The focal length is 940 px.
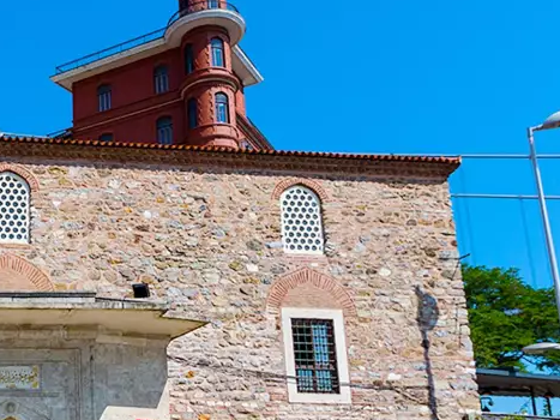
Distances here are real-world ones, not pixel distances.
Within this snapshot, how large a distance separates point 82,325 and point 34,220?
428 centimetres

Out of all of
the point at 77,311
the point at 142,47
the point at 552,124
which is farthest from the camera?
the point at 142,47

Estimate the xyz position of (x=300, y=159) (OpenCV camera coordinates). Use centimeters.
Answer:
(42, -103, 1928)

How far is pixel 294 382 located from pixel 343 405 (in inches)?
40.4

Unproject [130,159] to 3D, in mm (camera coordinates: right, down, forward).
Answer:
(-2919, -988, 18466)

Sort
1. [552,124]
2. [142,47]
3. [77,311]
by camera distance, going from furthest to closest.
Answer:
[142,47] → [552,124] → [77,311]

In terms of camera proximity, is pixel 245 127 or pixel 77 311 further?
pixel 245 127

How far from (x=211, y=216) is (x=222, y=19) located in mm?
17603

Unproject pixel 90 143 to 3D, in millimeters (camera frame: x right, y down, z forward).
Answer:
(-3599, -1259, 18031)

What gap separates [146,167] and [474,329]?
550 inches

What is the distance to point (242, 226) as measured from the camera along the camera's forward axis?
60.6ft

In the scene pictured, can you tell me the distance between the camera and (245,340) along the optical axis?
17.5m

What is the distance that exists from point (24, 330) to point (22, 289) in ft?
11.4

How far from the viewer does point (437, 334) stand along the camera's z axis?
18629 mm

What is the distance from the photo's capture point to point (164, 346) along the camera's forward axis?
14.7 meters

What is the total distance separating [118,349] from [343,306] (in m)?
5.61

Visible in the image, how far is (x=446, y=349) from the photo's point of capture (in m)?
18.6

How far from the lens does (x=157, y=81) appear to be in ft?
121

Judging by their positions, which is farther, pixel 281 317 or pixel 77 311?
pixel 281 317

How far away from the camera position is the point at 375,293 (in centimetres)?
1861

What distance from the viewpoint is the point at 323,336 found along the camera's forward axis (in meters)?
18.0

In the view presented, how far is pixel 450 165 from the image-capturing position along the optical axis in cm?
2008

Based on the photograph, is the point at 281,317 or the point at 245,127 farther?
the point at 245,127
